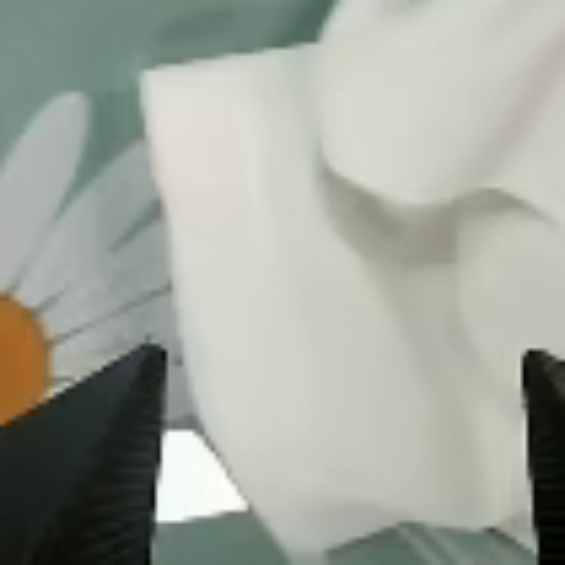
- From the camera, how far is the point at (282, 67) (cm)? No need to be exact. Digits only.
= 27
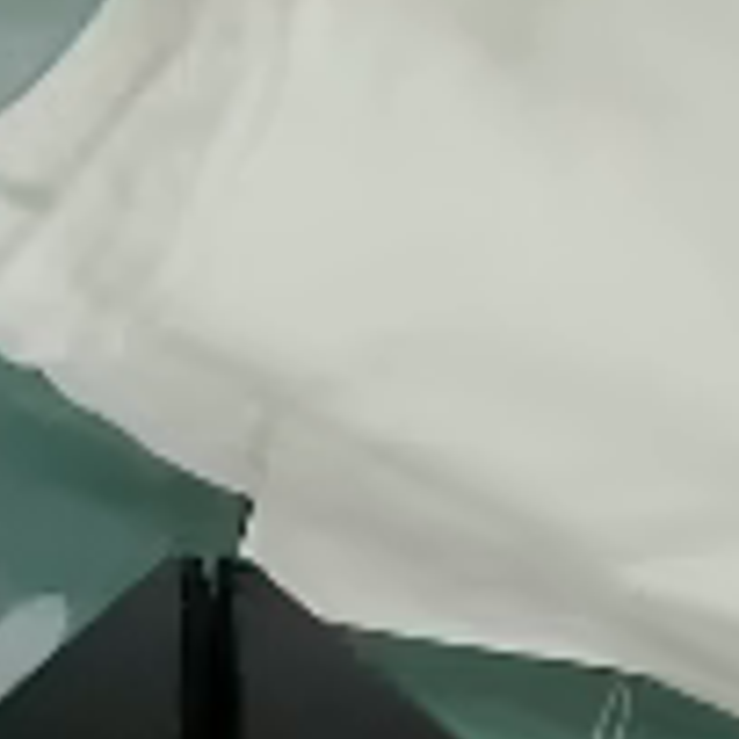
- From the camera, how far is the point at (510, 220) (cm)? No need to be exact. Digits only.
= 42
